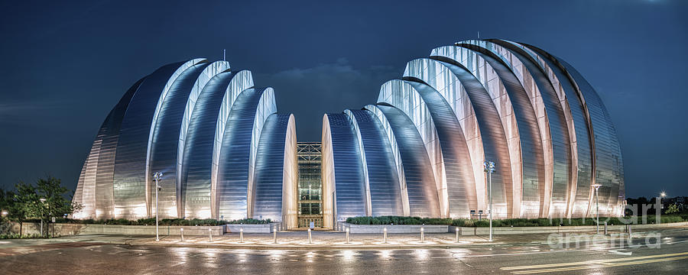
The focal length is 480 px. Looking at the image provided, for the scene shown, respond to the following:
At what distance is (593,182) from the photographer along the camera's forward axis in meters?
41.4

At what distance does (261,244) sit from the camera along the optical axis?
2584 cm

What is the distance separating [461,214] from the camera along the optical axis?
4109cm

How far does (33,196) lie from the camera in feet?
119

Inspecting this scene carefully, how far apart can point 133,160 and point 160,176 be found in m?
8.93

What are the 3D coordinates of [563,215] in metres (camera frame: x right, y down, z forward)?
(18.29, 6.52, 40.34)

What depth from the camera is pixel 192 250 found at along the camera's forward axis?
75.9 ft

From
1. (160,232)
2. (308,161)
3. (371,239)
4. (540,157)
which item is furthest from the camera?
(308,161)

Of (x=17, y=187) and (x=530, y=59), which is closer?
(x=17, y=187)

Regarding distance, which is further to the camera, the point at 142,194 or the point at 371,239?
the point at 142,194

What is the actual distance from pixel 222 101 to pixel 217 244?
21421 millimetres

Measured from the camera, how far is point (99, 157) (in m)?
42.0

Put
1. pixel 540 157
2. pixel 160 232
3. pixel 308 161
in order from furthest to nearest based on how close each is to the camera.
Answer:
pixel 308 161 → pixel 540 157 → pixel 160 232

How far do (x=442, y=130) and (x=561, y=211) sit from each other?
39.2 feet

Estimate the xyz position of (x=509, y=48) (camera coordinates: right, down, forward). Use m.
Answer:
(15.75, -8.48, 46.12)

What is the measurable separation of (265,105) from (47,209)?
22983 millimetres

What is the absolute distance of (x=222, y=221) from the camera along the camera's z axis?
123ft

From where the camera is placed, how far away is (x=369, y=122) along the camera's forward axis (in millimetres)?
50375

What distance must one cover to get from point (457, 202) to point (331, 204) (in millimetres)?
13393

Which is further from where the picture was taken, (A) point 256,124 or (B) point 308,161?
(B) point 308,161

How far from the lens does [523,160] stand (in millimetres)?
39812

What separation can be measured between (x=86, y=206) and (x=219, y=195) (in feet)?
44.3

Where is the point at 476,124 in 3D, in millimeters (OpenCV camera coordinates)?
(11502, -1160, 42031)
